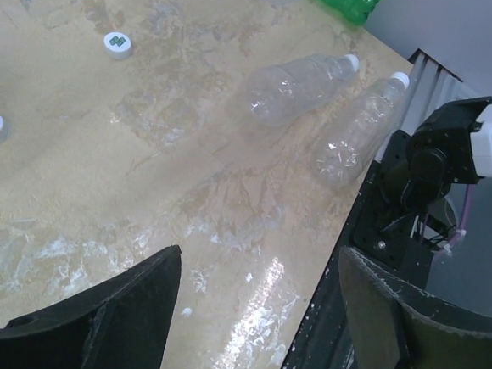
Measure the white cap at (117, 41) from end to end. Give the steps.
Real size ≈ 3.3 cm
Opposite edges: (117, 32), (117, 59)
Size in the image = 59 - 32 = 27 px
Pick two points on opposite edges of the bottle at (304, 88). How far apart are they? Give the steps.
Real size ≈ 5.7 cm
Opposite edges: (297, 59), (310, 109)
Size in the image = √((310 - 297)² + (109 - 59)²) = 52 px
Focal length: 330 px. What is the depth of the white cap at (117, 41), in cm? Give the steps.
Distance from the camera = focal length × real size / size in the image = 330 × 3.3 / 27 = 40.3 cm
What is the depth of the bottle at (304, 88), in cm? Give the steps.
Distance from the camera = focal length × real size / size in the image = 330 × 5.7 / 52 = 36.2 cm
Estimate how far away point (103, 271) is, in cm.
30.3
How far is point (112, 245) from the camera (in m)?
0.313
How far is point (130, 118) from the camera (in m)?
0.363
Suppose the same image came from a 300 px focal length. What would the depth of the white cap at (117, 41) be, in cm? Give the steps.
Distance from the camera = focal length × real size / size in the image = 300 × 3.3 / 27 = 36.7 cm
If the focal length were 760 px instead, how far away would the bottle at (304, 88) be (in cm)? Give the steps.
Distance from the camera = focal length × real size / size in the image = 760 × 5.7 / 52 = 83.3 cm
